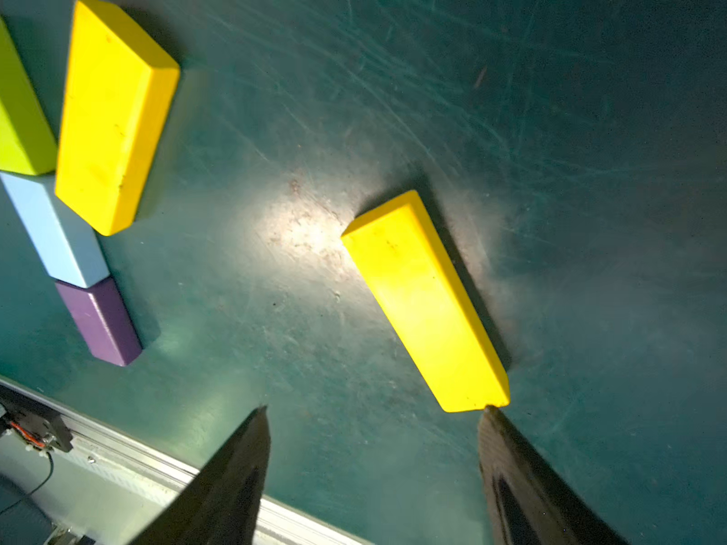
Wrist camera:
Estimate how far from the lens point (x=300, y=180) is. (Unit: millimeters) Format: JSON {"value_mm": 118}
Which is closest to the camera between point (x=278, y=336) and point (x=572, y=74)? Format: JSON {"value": "point (x=572, y=74)"}
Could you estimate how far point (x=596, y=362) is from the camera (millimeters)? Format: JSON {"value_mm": 119}
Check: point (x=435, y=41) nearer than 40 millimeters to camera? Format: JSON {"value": false}
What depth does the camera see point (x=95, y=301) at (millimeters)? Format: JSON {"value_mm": 179}
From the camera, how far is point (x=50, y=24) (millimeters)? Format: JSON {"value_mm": 118}
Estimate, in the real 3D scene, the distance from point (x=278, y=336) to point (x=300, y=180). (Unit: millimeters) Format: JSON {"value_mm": 83}
